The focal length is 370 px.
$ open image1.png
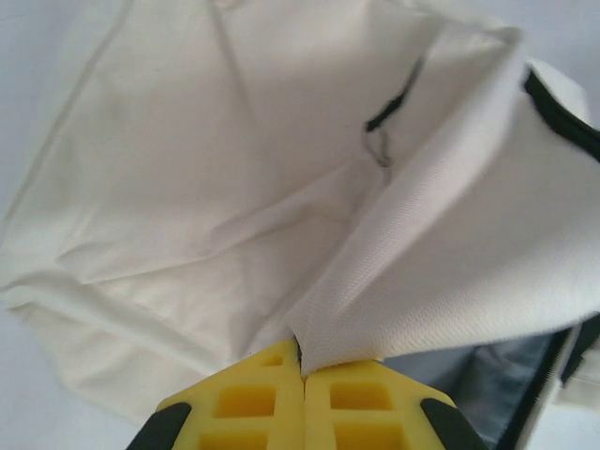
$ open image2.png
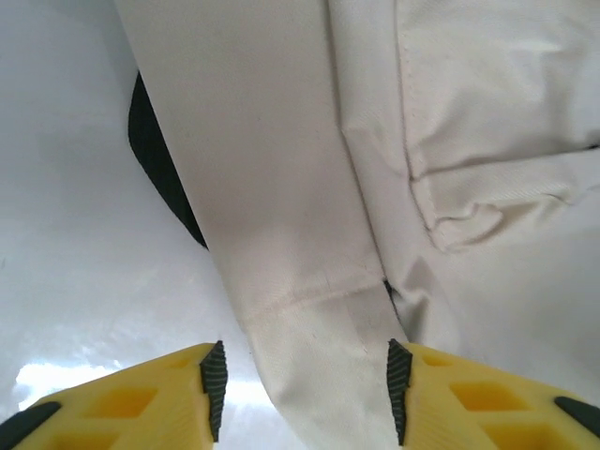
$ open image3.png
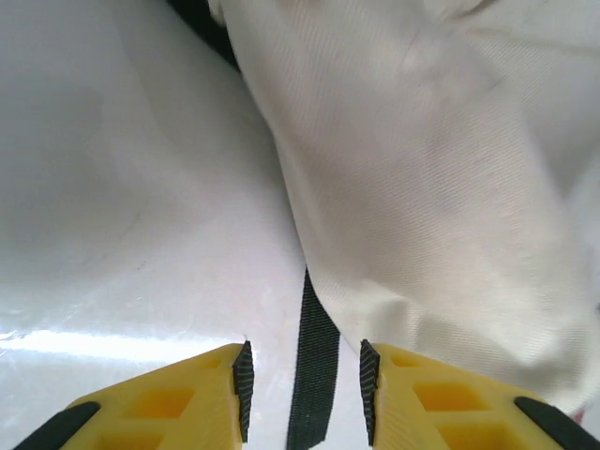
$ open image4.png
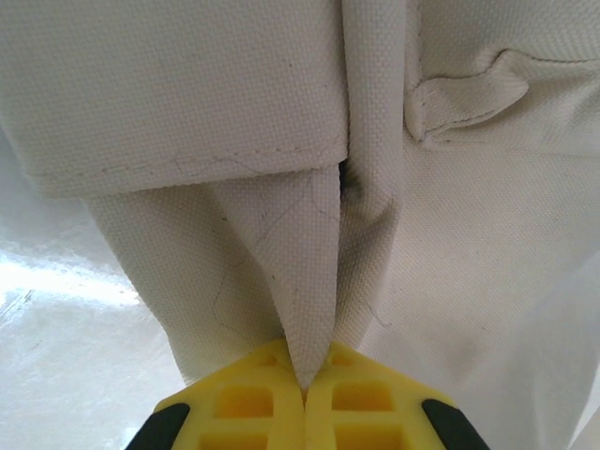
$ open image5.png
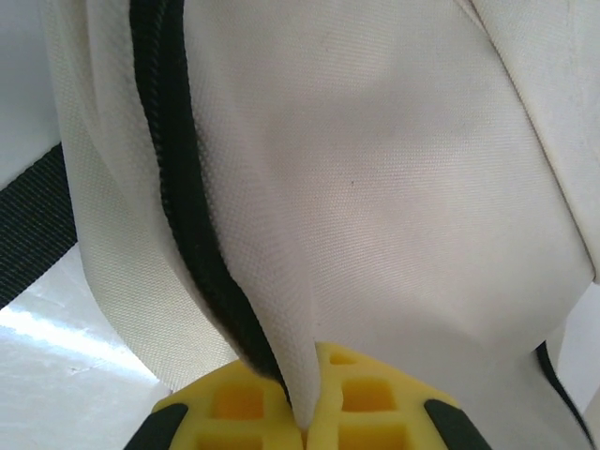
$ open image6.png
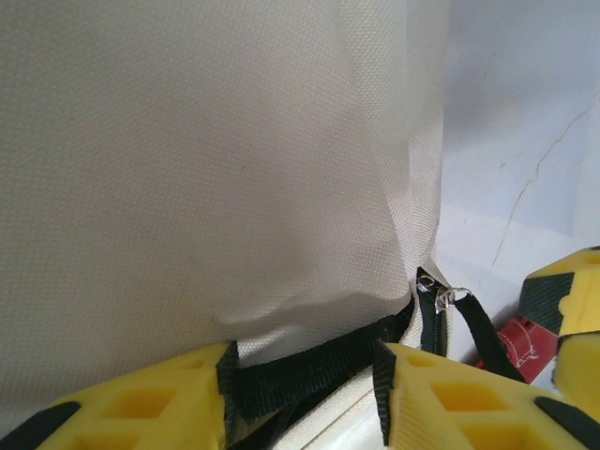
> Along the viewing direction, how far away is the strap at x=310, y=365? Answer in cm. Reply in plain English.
In this image, the depth of the strap at x=310, y=365 is roughly 9.7 cm.
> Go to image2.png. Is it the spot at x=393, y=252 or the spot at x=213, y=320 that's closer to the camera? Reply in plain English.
Of the spot at x=393, y=252 and the spot at x=213, y=320, the camera is closer to the spot at x=393, y=252.
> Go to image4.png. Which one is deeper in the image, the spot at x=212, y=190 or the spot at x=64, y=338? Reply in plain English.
Between the spot at x=64, y=338 and the spot at x=212, y=190, the more distant from the lens is the spot at x=64, y=338.
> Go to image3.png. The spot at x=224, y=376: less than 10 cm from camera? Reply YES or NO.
YES.
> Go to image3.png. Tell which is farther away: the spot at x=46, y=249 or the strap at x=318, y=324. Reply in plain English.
Between the strap at x=318, y=324 and the spot at x=46, y=249, the one that lies farther from the camera is the strap at x=318, y=324.
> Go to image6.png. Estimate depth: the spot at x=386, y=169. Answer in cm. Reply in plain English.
The range from the camera to the spot at x=386, y=169 is 10.8 cm.
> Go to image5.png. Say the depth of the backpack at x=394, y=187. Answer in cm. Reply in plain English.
The backpack at x=394, y=187 appears at a camera distance of 17.0 cm.
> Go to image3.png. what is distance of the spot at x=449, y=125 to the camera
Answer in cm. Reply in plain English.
The camera sees the spot at x=449, y=125 at a depth of 12.2 cm.
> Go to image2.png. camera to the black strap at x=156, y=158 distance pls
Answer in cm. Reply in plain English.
The z-distance from the camera to the black strap at x=156, y=158 is 13.2 cm.
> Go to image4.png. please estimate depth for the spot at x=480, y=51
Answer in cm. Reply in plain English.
The spot at x=480, y=51 is at a depth of 8.3 cm.
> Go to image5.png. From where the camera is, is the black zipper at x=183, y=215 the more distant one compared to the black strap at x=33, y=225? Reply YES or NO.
NO.
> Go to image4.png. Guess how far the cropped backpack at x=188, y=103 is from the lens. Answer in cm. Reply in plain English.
From the look of it, the cropped backpack at x=188, y=103 is 6.6 cm from the camera.
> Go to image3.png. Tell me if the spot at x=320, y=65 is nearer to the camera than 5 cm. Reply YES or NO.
NO.
